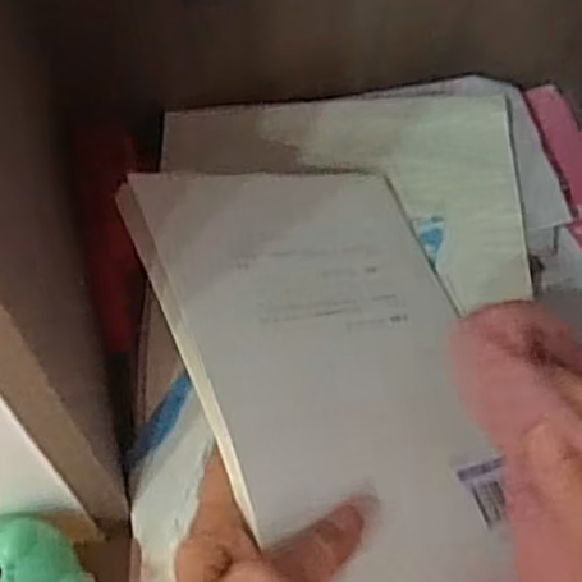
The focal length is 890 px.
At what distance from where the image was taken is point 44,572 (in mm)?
402

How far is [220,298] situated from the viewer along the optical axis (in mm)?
395

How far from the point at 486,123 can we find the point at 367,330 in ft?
0.582

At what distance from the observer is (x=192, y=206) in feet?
1.345

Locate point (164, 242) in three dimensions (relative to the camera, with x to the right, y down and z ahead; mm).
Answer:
(-55, -22, 393)

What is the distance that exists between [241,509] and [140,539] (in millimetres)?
124

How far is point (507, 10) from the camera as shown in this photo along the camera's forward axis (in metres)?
0.545

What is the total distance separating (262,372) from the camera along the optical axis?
1.257 ft

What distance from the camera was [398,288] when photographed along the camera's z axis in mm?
451

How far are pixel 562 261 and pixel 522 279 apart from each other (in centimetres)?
5.1

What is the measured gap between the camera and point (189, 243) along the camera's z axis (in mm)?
400

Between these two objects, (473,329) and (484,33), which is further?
(484,33)

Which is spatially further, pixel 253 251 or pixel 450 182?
pixel 450 182

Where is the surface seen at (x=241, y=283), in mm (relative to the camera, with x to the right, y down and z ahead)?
(-22, -4, 406)

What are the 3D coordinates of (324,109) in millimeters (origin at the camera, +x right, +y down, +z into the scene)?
(21, -112, 542)

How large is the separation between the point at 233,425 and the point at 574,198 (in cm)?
30.7

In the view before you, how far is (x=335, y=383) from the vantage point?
40.4cm

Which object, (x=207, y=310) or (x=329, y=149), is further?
(x=329, y=149)

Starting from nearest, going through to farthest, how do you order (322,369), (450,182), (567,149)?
(322,369) < (450,182) < (567,149)

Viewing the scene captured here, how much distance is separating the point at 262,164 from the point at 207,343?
0.173m

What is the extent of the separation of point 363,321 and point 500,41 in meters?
0.243

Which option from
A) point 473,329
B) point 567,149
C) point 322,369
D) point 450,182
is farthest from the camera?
point 567,149

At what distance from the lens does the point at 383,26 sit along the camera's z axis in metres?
0.540
